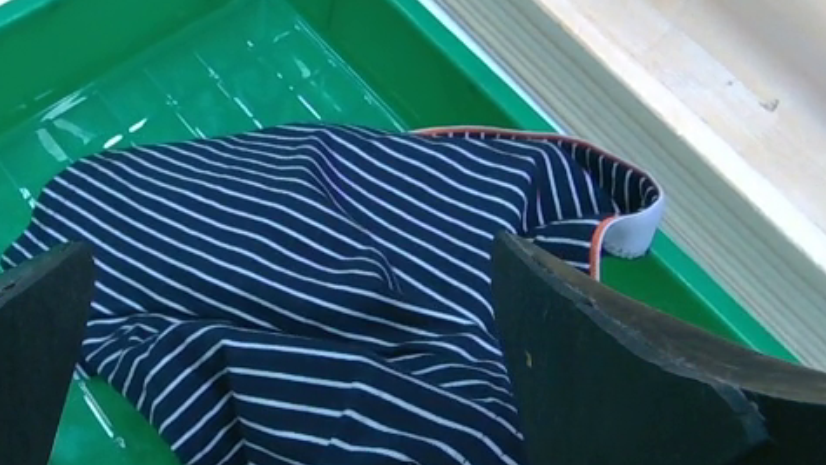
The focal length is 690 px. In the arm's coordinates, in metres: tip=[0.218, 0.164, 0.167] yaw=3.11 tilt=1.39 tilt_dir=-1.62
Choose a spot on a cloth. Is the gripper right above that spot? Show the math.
Cloth: at (297, 316)
Going straight down, the gripper lands at: (274, 333)
Offset right in the image: about 0.007 m
Offset up in the image: about 0.004 m
Image right, in the arm's axes = (cos(yaw), sin(yaw)) = (cos(3.11), sin(3.11)) = (-1.000, 0.032)
Image up, in the arm's axes = (-sin(yaw), cos(yaw)) = (-0.032, -1.000)
Move = offset right * image right + offset up * image up = 0.007 * (-1.000, 0.032) + 0.004 * (-0.032, -1.000) = (-0.007, -0.004) m
New position = tip + move = (0.218, 0.164) + (-0.007, -0.004) = (0.211, 0.160) m
Distance to move = sqrt((-0.007)^2 + (-0.004)^2) = 0.008 m
Lined up (within 0.02 m)? 0.008 < 0.02, so yes
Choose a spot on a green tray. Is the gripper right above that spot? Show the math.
Green tray: at (243, 16)
Going straight down, the gripper lands at: (274, 333)
Offset right in the image: about -0.017 m
Offset up in the image: about 0.185 m
Image right, in the arm's axes = (cos(yaw), sin(yaw)) = (cos(3.11), sin(3.11)) = (-1.000, 0.032)
Image up, in the arm's axes = (-sin(yaw), cos(yaw)) = (-0.032, -1.000)
Move = offset right * image right + offset up * image up = -0.017 * (-1.000, 0.032) + 0.185 * (-0.032, -1.000) = (0.011, -0.186) m
New position = tip + move = (0.218, 0.164) + (0.011, -0.186) = (0.229, -0.022) m
Distance to move = sqrt(0.011^2 + (-0.186)^2) = 0.186 m
Lined up (within 0.02 m)? 0.186 >= 0.02, so no
